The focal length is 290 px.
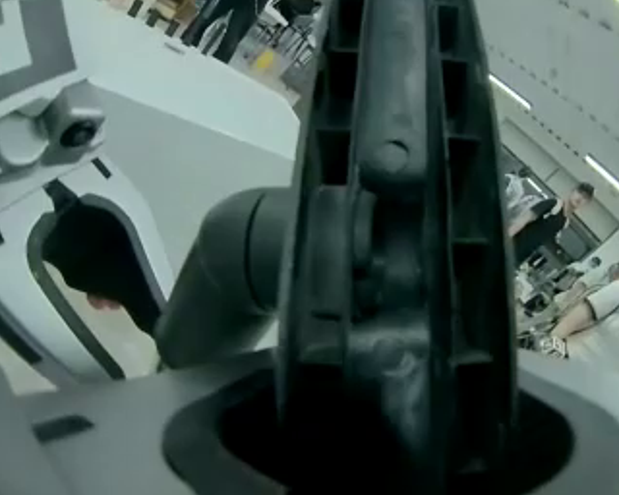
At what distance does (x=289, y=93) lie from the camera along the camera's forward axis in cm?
412.8

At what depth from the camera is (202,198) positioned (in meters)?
1.238

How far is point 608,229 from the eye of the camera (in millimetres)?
3141

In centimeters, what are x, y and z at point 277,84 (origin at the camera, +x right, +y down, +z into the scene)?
(-59.1, -242.1, 409.3)

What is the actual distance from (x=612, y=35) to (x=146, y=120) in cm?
321.8

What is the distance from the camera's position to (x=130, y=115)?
2.786 ft

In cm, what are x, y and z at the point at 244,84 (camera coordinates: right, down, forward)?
(-40.7, -89.3, 152.9)

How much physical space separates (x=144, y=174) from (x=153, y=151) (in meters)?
0.106

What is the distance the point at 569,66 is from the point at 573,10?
38.93 inches

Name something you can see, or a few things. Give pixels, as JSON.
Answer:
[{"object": "black floor nozzle", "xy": [391, 180]}]

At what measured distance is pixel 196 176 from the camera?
45.08 inches

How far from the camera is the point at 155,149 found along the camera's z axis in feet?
3.222

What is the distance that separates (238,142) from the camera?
1.093 meters

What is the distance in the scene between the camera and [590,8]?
1.144 meters
